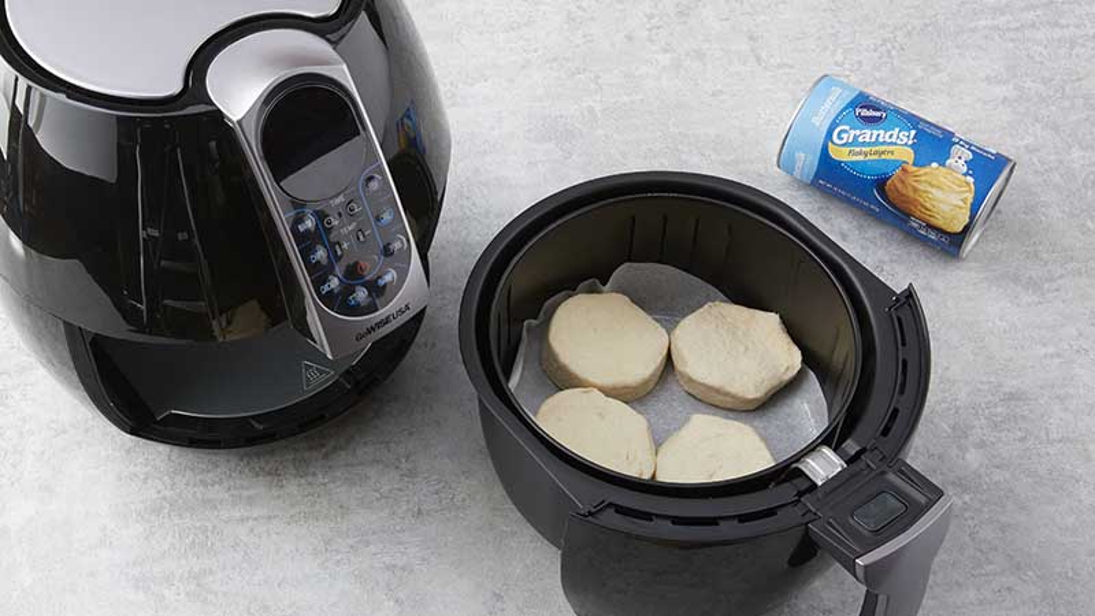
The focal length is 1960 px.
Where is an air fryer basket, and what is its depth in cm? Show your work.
Position in the image: (702, 256)
Opposite edges: (527, 245), (853, 314)
Size in pixels = √((853 - 527)² + (314 - 245)²) = 333 px
Physical size ≈ 20.8 cm
Depth = focal length · physical size / size in pixels = 1960 · 20.8 / 333 = 122.4 cm
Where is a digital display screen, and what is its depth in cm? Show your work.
Position in the image: (312, 143)
Opposite edges: (305, 86), (319, 200)
Size in pixels = √((319 - 305)² + (200 - 86)²) = 115 px
Physical size ≈ 5.9 cm
Depth = focal length · physical size / size in pixels = 1960 · 5.9 / 115 = 100.6 cm
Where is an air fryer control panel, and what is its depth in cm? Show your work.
Position in the image: (337, 200)
Opposite edges: (296, 88), (375, 312)
Size in pixels = √((375 - 296)² + (312 - 88)²) = 238 px
Physical size ≈ 12.5 cm
Depth = focal length · physical size / size in pixels = 1960 · 12.5 / 238 = 102.9 cm
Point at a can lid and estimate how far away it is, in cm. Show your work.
Position in the image: (987, 210)
Opposite edges: (960, 258), (1013, 160)
Size in pixels = √((1013 - 960)² + (258 - 160)²) = 111 px
Physical size ≈ 7.3 cm
Depth = focal length · physical size / size in pixels = 1960 · 7.3 / 111 = 128.9 cm
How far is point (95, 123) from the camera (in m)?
1.005
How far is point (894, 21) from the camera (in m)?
1.460
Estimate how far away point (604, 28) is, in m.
1.454
